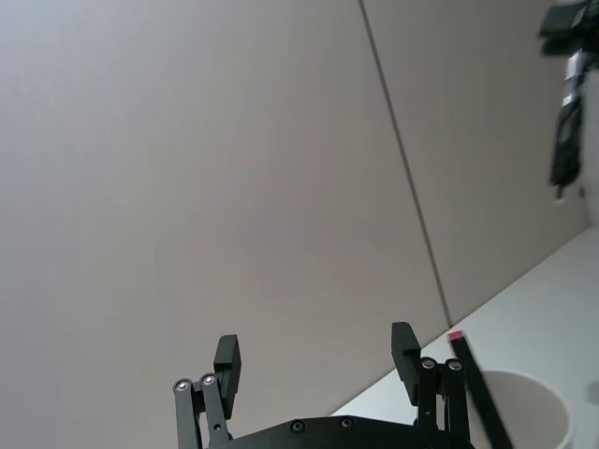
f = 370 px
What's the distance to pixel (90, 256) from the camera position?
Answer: The depth is 339 mm.
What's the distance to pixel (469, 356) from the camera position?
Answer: The depth is 282 mm.
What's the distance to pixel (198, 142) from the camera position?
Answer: The depth is 384 mm.
